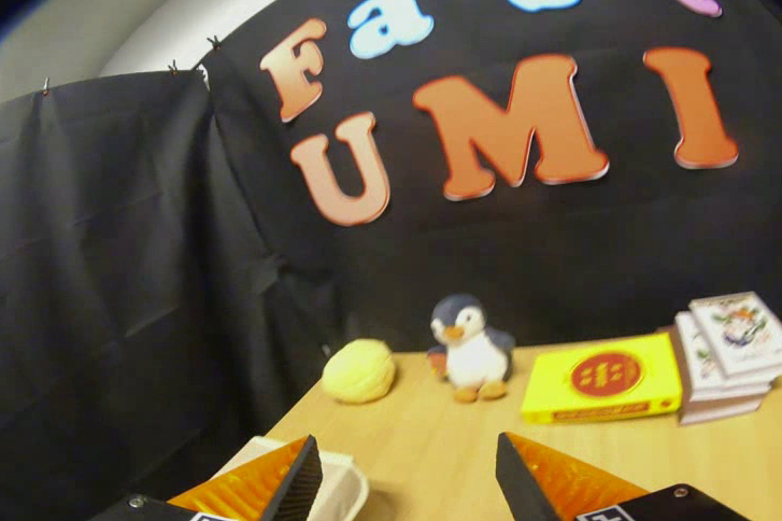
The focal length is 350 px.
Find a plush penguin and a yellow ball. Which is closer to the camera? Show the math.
Plush penguin: at (472, 358), depth ≈ 61.7 cm
Yellow ball: at (357, 375), depth ≈ 70.3 cm
Compare the depths: 61.7 < 70.3
Closer to the camera: plush penguin
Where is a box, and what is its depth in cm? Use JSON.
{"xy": [611, 380], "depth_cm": 46.5}
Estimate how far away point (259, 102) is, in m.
0.937
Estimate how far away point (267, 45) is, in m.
0.798
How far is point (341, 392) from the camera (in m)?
0.707
